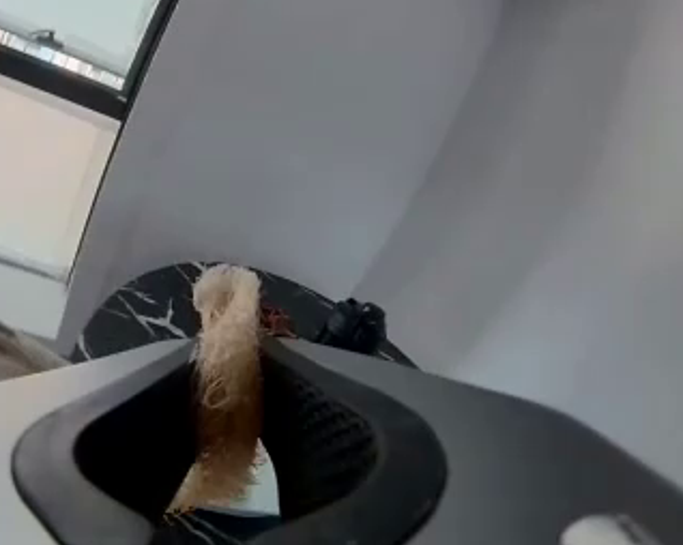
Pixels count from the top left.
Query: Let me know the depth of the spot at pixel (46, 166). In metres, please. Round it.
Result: 0.79 metres
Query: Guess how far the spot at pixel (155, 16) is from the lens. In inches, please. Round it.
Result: 28 inches
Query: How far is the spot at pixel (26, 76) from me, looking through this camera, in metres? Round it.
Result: 0.58 metres
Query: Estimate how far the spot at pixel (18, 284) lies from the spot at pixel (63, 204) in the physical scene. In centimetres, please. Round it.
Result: 39 centimetres
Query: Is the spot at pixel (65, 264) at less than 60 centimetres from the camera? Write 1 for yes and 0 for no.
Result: 0
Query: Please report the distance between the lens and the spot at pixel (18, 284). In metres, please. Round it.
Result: 0.88 metres
